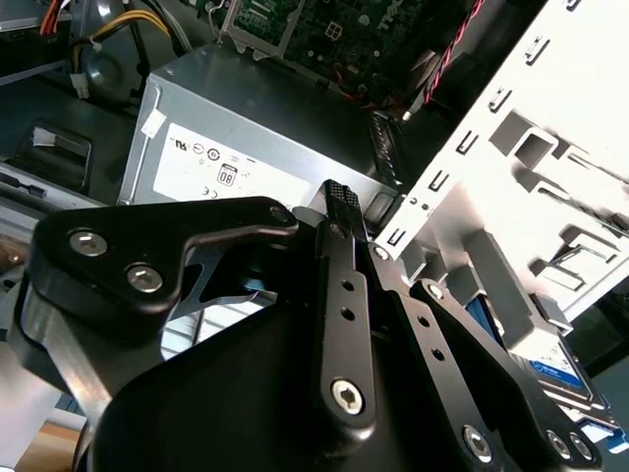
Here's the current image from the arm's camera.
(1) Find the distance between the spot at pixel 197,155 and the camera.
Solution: about 0.204 meters
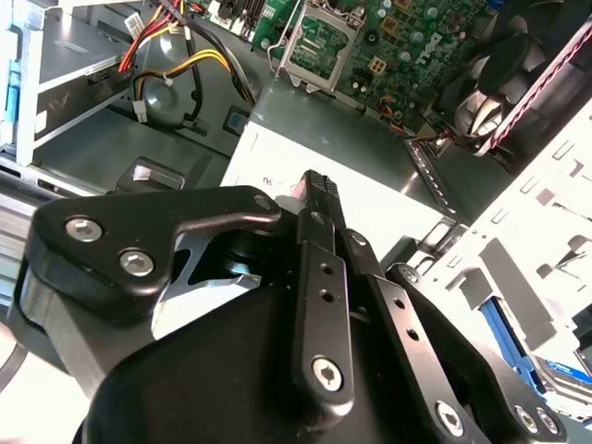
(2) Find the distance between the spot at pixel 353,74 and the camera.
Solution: about 0.305 meters
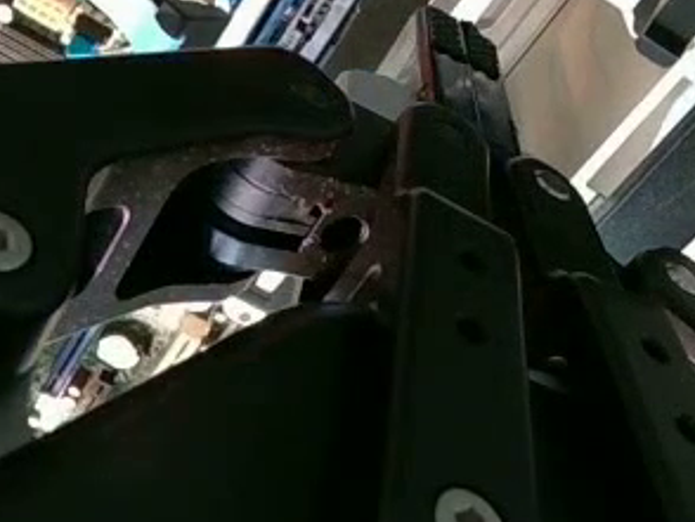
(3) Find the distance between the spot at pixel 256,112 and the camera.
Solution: about 0.106 meters
